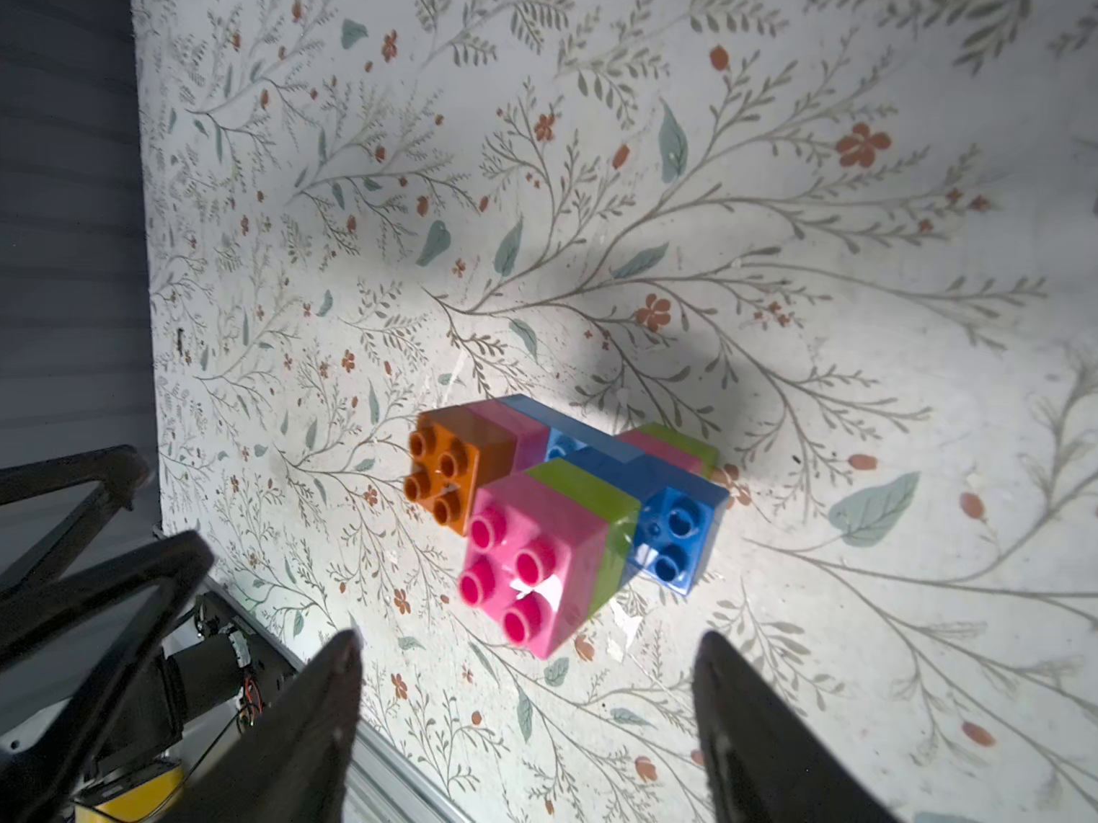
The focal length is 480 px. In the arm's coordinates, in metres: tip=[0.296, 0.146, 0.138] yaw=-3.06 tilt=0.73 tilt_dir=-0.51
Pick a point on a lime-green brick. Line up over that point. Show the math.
Lime-green brick: at (670, 437)
Spot straight below the gripper: (677, 535)
Gap right in the picture ≈ -0.021 m
Gap up in the picture ≈ 0.021 m
Picture right, in the arm's axes = (cos(yaw), sin(yaw)) = (cos(-3.06), sin(-3.06)) = (-0.997, -0.082)
Picture up, in the arm's axes = (-sin(yaw), cos(yaw)) = (0.082, -0.997)
Move = gap right · picture right + gap up · picture up = -0.021 · (-0.997, -0.082) + 0.021 · (0.082, -0.997) = (0.023, -0.019) m
Goal = tip + move = (0.296, 0.146) + (0.023, -0.019) = (0.319, 0.127) m
Distance to move = √(0.023² + (-0.019)²) = 0.030 m
Lined up to begin with (within 0.02 m)? 0.030 ≥ 0.02, so no
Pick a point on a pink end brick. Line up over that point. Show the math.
Pink end brick: at (536, 539)
Spot straight below the gripper: (677, 535)
Gap right in the picture ≈ -0.014 m
Gap up in the picture ≈ 0.013 m
Picture right, in the arm's axes = (cos(yaw), sin(yaw)) = (cos(-3.06), sin(-3.06)) = (-0.997, -0.082)
Picture up, in the arm's axes = (-sin(yaw), cos(yaw)) = (0.082, -0.997)
Move = gap right · picture right + gap up · picture up = -0.014 · (-0.997, -0.082) + 0.013 · (0.082, -0.997) = (0.015, -0.012) m
Goal = tip + move = (0.296, 0.146) + (0.015, -0.012) = (0.311, 0.134) m
Distance to move = √(0.015² + (-0.012)²) = 0.019 m
Lined up to begin with (within 0.02 m)? 0.019 < 0.02, so yes
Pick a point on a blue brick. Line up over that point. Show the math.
Blue brick: at (569, 434)
Spot straight below the gripper: (677, 535)
Gap right in the picture ≈ -0.041 m
Gap up in the picture ≈ 0.026 m
Picture right, in the arm's axes = (cos(yaw), sin(yaw)) = (cos(-3.06), sin(-3.06)) = (-0.997, -0.082)
Picture up, in the arm's axes = (-sin(yaw), cos(yaw)) = (0.082, -0.997)
Move = gap right · picture right + gap up · picture up = -0.041 · (-0.997, -0.082) + 0.026 · (0.082, -0.997) = (0.043, -0.023) m
Goal = tip + move = (0.296, 0.146) + (0.043, -0.023) = (0.339, 0.123) m
Distance to move = √(0.043² + (-0.023)²) = 0.049 m
Lined up to begin with (within 0.02 m)? 0.049 ≥ 0.02, so no
